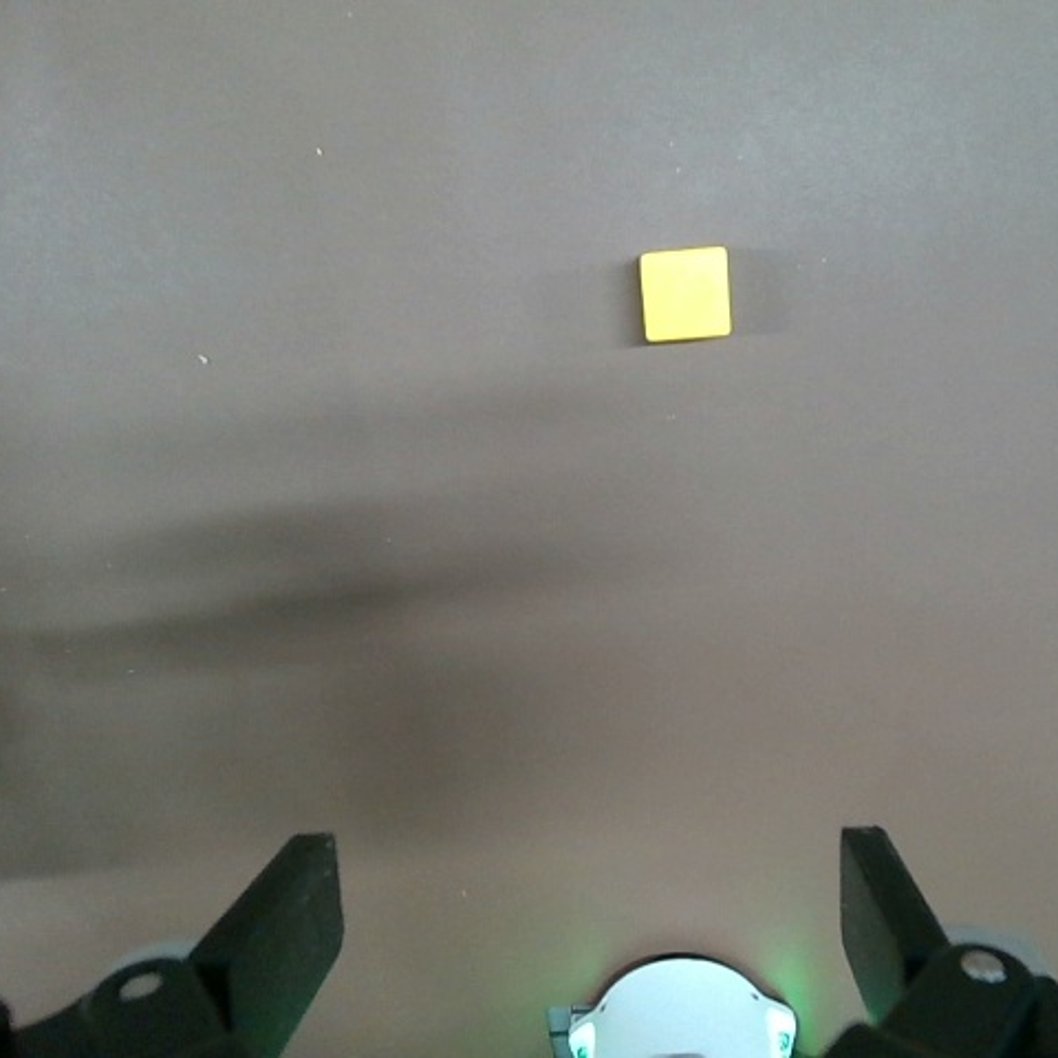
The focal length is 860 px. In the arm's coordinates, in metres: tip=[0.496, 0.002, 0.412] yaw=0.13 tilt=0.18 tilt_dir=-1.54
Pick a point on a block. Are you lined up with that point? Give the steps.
Block: at (684, 292)
Spot straight below the gripper: (634, 437)
Error right in the image ~ 0.030 m
Error up in the image ~ 0.094 m
Image right, in the arm's axes = (cos(yaw), sin(yaw)) = (cos(0.13), sin(0.13)) = (0.992, 0.130)
Image up, in the arm's axes = (-sin(yaw), cos(yaw)) = (-0.130, 0.992)
Move = error right * image right + error up * image up = 0.030 * (0.992, 0.130) + 0.094 * (-0.130, 0.992) = (0.018, 0.097) m
New position = tip + move = (0.496, 0.002) + (0.018, 0.097) = (0.514, 0.099) m
Distance to move = sqrt(0.018**2 + 0.097**2) = 0.099 m
Lined up (within 0.02 m)? 0.099 >= 0.02, so no
